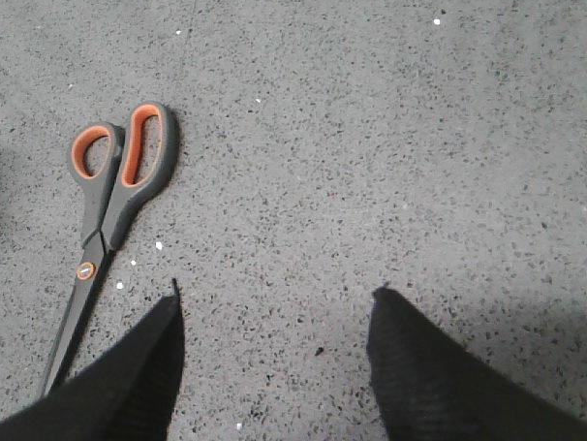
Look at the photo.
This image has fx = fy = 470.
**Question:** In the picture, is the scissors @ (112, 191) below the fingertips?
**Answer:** No.

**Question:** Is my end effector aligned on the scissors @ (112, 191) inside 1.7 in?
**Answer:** No.

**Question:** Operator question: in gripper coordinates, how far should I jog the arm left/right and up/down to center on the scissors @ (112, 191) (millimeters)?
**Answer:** 102 mm left, 29 mm down.

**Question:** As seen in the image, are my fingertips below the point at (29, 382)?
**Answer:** No.

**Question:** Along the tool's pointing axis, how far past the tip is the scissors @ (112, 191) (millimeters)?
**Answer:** 181 mm forward.

